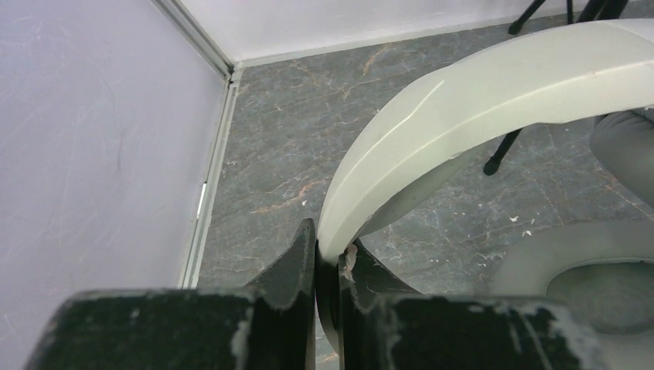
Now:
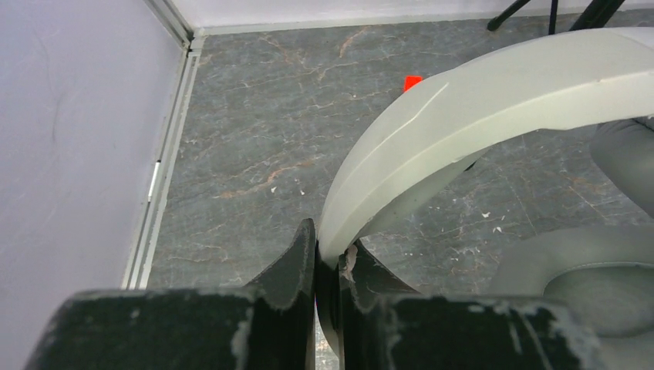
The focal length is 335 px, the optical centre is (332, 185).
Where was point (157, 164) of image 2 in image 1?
[204, 185]
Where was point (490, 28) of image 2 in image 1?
[511, 32]
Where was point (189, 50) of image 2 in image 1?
[230, 82]
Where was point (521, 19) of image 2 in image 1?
[545, 19]
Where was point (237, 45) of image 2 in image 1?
[271, 74]
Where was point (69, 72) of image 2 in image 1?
[130, 110]
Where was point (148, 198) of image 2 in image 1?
[197, 216]
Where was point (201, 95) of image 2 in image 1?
[240, 121]
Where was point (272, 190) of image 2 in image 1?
[303, 204]
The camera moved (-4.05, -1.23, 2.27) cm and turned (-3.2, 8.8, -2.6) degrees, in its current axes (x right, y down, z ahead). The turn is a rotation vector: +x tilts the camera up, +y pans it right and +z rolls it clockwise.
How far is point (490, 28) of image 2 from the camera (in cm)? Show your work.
In image 1: (511, 32)
Lens distortion: small
Without the rotation = (511, 32) rotated by (3.2, -8.8, 2.6) degrees = (460, 27)
Parallax in x = 460 - 490 = -30 px
Pixels from centre = 460 - 332 = 128 px
Depth = (focal length × move right - pixels from centre × move ahead) / parallax = (335 × (-4.05) - 128 × 2.27) / (-30) = (-1356.75 - 290.56) / (-30) = -1647.31 / (-30) = 54.9 cm
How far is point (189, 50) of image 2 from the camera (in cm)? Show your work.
In image 1: (230, 82)
Lens distortion: small
Without the rotation = (230, 82) rotated by (3.2, -8.8, 2.6) degrees = (174, 48)
Parallax in x = 174 - 189 = -15 px
Pixels from centre = 174 - 332 = -158 px
Depth = (focal length × move right - pixels from centre × move ahead) / parallax = (335 × (-4.05) - (-158) × 2.27) / (-15) = (-1356.75 - (-358.66)) / (-15) = -998.09 / (-15) = 66.5 cm
